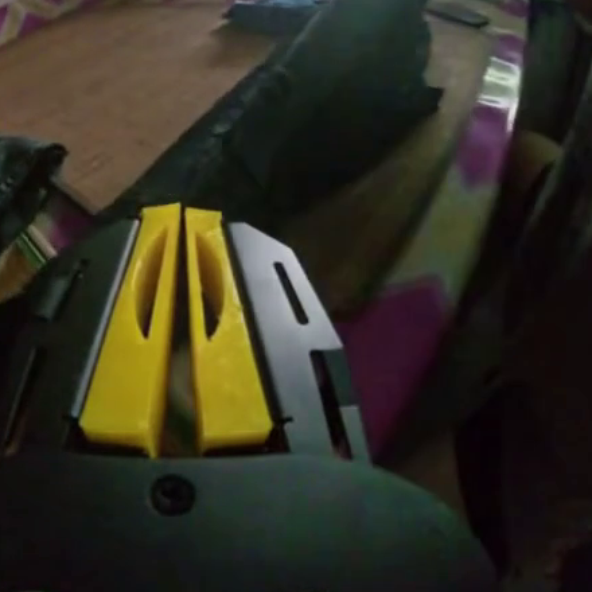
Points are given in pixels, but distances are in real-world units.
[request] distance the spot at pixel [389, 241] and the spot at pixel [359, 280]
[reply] 7.7 cm
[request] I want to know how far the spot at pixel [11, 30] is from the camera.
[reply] 138.2 cm
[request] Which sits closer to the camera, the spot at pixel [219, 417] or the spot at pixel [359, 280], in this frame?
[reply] the spot at pixel [219, 417]
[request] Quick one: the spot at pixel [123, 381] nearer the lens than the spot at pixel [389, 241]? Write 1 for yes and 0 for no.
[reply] 1
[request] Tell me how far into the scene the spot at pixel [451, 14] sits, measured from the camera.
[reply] 99.8 cm
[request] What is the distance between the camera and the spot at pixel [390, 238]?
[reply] 50.9 cm
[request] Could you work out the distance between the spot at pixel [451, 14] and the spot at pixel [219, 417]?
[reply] 140.6 cm
